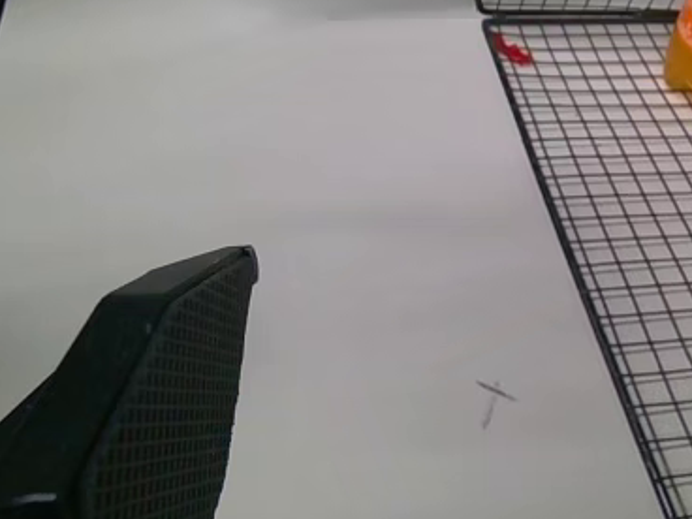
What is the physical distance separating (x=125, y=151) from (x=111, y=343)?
265mm

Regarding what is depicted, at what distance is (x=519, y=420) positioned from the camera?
0.24 meters

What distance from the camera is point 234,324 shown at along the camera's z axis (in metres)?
0.10

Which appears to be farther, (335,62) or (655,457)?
(335,62)

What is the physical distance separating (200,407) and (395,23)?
0.34 m

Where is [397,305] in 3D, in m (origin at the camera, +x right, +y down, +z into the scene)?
(0.019, 0.016, 0.270)

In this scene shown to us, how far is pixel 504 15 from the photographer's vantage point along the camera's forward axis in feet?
1.31

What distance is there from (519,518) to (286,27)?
0.27 meters

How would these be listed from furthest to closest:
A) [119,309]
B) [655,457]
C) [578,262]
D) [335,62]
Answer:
1. [335,62]
2. [578,262]
3. [655,457]
4. [119,309]

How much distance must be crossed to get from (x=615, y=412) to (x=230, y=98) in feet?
0.71

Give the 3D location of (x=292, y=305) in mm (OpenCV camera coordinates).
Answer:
(-18, 16, 269)

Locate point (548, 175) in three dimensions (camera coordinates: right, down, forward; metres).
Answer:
(0.088, -0.037, 0.316)

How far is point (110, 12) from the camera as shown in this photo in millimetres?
393

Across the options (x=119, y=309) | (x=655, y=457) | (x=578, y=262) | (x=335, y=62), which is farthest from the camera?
(x=335, y=62)

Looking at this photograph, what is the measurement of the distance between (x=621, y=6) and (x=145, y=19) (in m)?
0.26

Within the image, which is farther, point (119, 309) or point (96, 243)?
point (96, 243)

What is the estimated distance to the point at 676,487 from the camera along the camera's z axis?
0.22m

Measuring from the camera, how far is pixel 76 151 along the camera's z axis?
12.75 inches

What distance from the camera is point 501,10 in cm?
39.8

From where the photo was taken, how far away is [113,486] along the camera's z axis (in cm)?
6.6

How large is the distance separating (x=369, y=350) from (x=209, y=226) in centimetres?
8.4

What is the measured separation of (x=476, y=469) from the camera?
0.751 ft

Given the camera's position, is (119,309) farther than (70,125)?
No
